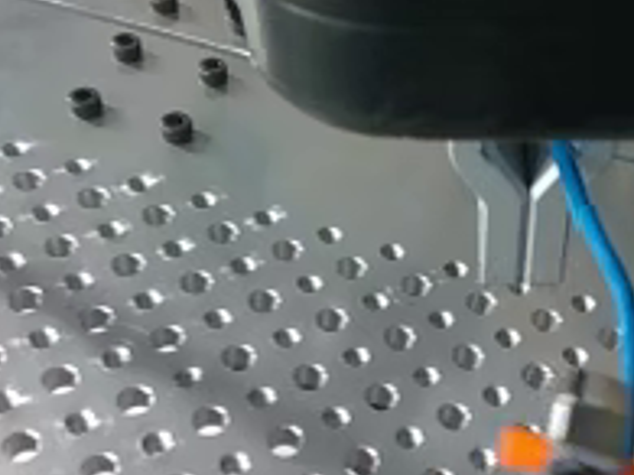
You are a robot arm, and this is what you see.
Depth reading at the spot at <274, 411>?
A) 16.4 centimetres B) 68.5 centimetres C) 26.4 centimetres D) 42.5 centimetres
C)
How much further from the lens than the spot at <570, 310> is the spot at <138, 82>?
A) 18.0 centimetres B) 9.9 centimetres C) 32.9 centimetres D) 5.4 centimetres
D)
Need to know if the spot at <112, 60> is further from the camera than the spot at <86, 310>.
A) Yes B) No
A)
